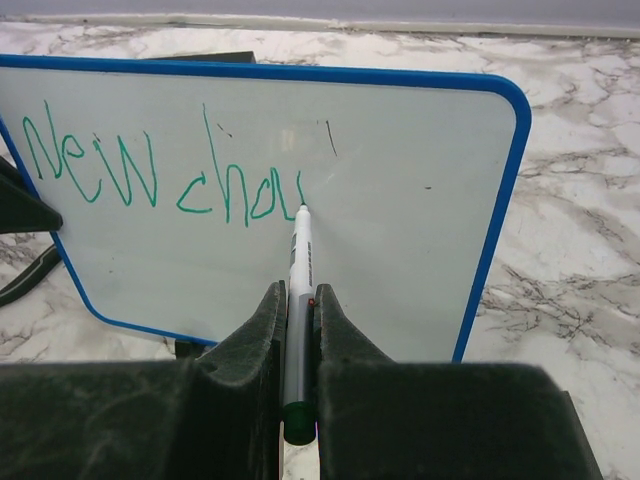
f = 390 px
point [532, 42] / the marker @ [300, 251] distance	50.6 centimetres
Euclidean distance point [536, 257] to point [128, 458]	37.5 centimetres
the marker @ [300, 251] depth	16.9 centimetres
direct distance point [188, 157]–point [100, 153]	5.8 centimetres
